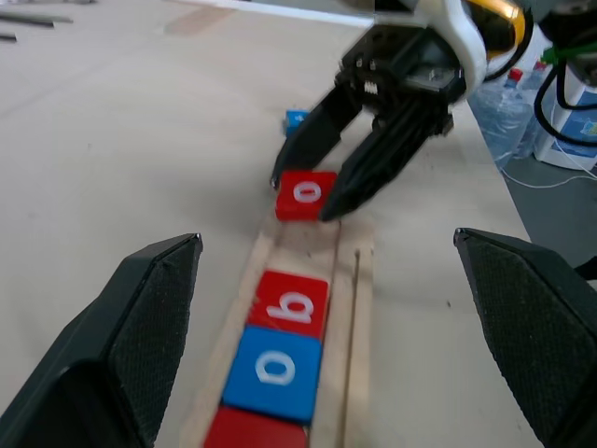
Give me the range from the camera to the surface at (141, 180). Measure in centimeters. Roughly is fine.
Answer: about 23 cm
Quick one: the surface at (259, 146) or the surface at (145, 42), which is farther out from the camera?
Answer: the surface at (145, 42)
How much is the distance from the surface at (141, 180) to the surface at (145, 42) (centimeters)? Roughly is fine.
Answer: about 31 cm
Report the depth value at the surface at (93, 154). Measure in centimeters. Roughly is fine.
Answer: about 24 cm
